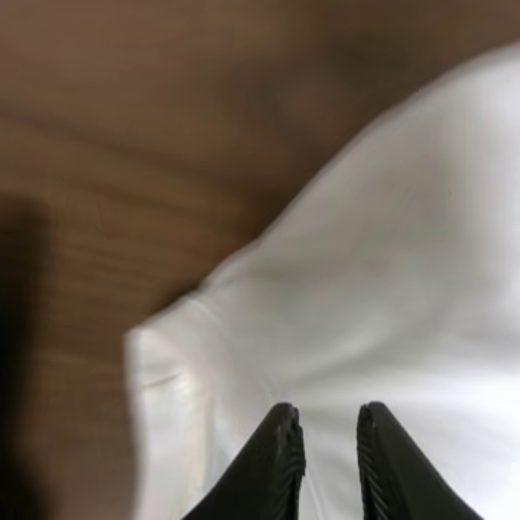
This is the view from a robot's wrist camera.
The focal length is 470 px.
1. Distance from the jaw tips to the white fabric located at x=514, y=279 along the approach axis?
About 3.3 inches.
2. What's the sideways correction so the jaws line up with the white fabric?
2.7 inches to the right.
